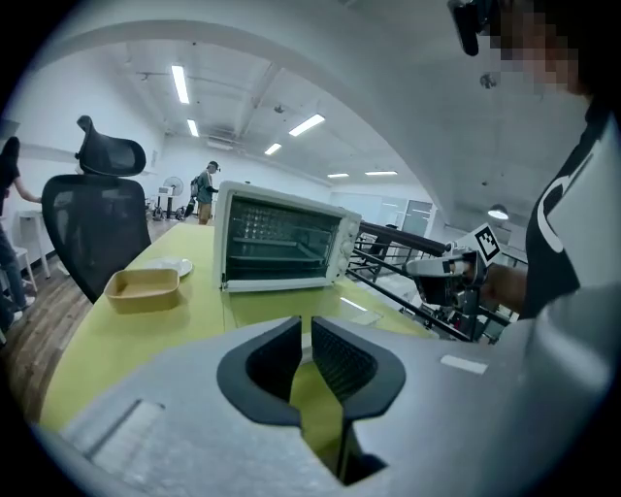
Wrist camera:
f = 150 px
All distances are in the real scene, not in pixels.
the point at (293, 198)–the point at (223, 218) distance: 0.166 m
the point at (201, 308) observed depth: 0.263 m
the point at (293, 198) depth (from camera): 0.343 m
the point at (223, 218) vs the point at (415, 167) nearer camera: the point at (223, 218)
farther from viewpoint the point at (239, 194) vs the point at (338, 370): the point at (239, 194)
the point at (201, 308)–the point at (200, 204) distance: 3.095 m
the point at (200, 204) depth: 2.477 m
